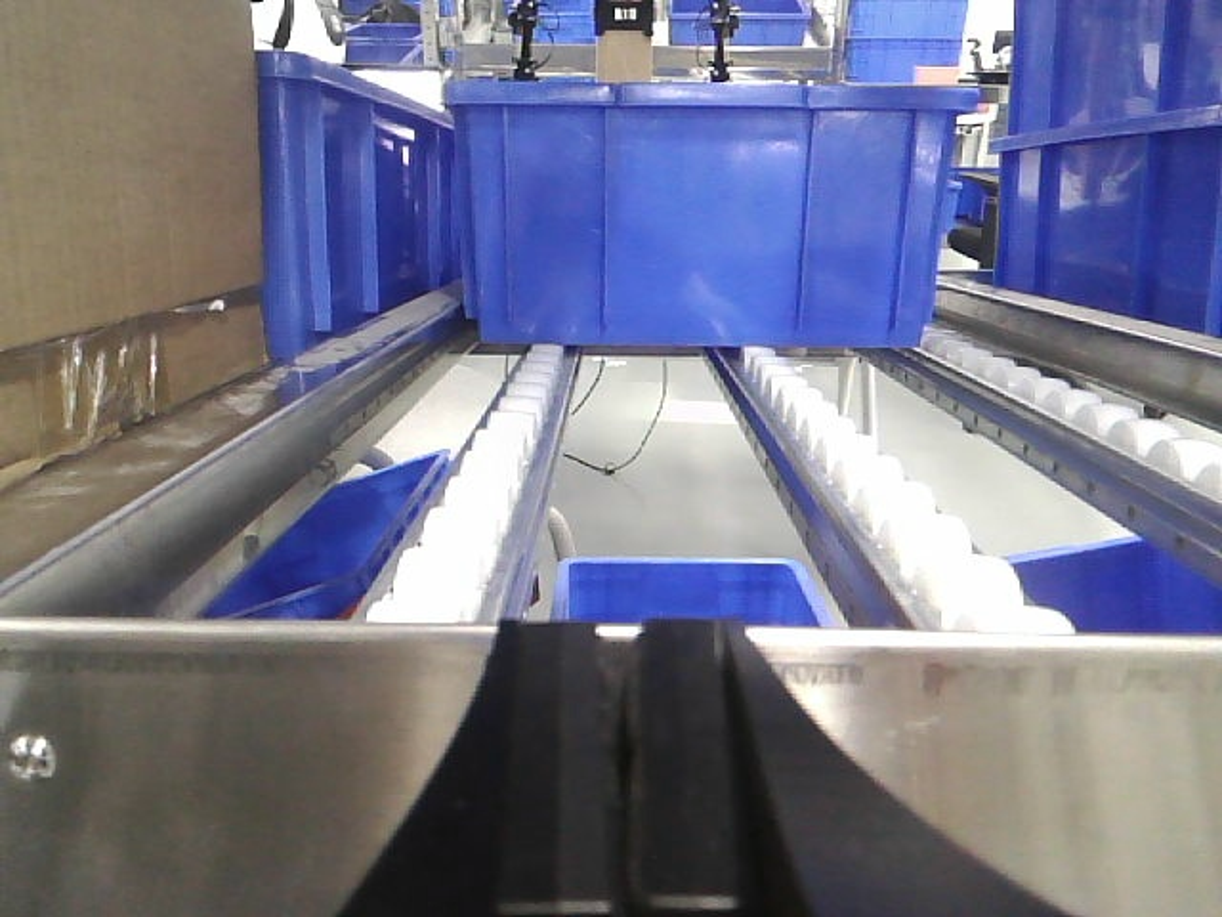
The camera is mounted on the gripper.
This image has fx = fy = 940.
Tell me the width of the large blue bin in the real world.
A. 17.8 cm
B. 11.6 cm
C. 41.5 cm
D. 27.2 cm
A.
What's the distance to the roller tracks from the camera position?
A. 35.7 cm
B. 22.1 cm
A.
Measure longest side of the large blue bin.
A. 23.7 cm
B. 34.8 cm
B.
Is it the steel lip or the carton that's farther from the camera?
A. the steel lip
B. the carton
B.
